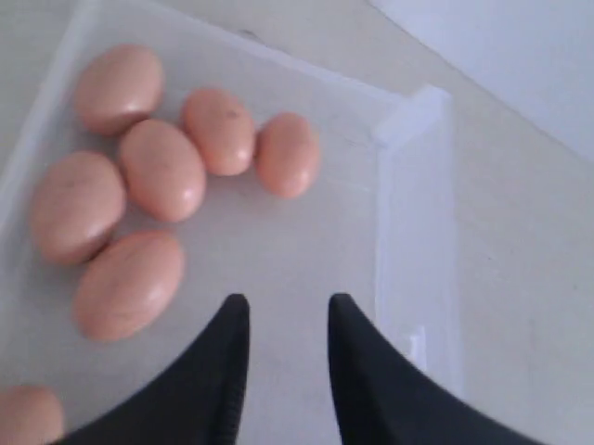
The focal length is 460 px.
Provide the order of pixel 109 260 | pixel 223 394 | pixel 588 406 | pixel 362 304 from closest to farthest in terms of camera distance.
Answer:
pixel 223 394
pixel 109 260
pixel 362 304
pixel 588 406

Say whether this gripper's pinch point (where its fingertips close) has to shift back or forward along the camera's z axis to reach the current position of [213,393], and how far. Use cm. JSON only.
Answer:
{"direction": "back", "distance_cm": 4.5}

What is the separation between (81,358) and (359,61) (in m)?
0.309

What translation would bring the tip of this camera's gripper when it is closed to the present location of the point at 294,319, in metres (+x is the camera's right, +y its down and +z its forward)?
(0.000, 0.042, 0.171)

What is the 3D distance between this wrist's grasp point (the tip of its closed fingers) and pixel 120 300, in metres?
0.124

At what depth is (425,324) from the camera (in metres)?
0.329

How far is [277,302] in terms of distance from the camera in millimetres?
291

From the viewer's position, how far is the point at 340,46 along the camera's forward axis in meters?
0.397

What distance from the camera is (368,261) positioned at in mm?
329

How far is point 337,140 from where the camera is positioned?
35.8cm

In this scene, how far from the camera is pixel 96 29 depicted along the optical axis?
0.305 m

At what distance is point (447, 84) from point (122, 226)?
1.065 feet

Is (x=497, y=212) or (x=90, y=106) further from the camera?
(x=497, y=212)

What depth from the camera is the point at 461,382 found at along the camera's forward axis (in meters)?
0.324

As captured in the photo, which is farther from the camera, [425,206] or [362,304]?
[425,206]

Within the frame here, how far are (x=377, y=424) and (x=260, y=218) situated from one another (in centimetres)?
23.2

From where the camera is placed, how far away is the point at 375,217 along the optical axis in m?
0.346

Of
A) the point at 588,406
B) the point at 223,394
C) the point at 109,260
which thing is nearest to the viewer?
the point at 223,394

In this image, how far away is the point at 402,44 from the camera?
432 millimetres

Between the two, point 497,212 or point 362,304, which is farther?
point 497,212

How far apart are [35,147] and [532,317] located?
37.8cm

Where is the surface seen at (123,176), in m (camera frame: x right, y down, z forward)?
(-0.092, -0.014, 0.246)

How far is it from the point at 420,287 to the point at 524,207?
0.502ft

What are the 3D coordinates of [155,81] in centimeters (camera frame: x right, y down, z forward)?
(-8.1, -7.1, 26.6)

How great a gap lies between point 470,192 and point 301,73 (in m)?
0.177

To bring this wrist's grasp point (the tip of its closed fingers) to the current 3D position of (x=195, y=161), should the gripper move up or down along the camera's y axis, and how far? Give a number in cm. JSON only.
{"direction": "up", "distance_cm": 5.5}

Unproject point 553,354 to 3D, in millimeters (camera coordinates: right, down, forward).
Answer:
(205, 121, 368)
